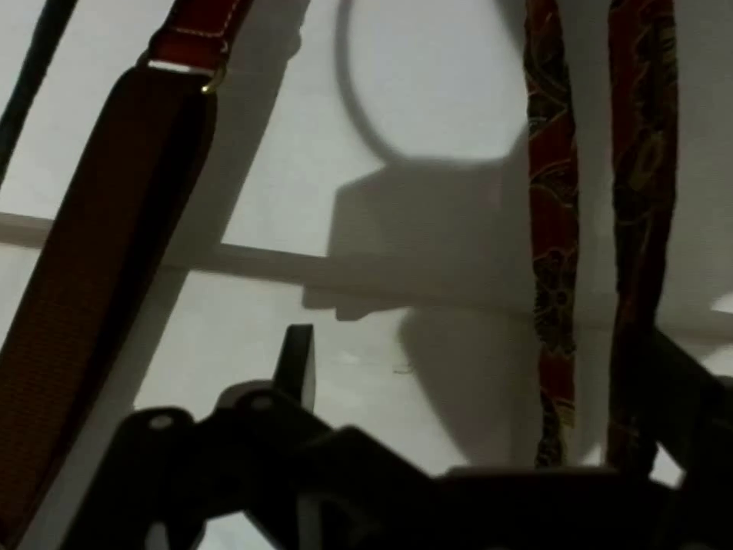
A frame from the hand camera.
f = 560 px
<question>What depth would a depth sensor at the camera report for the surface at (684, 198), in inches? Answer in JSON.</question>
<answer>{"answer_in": 8.7}</answer>
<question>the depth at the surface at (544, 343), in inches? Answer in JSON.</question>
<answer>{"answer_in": 7.8}</answer>
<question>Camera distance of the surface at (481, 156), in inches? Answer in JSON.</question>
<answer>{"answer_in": 8.7}</answer>
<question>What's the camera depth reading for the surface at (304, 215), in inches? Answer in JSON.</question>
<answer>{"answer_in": 8.6}</answer>
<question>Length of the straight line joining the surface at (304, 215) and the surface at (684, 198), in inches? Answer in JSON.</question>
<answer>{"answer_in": 5.8}</answer>
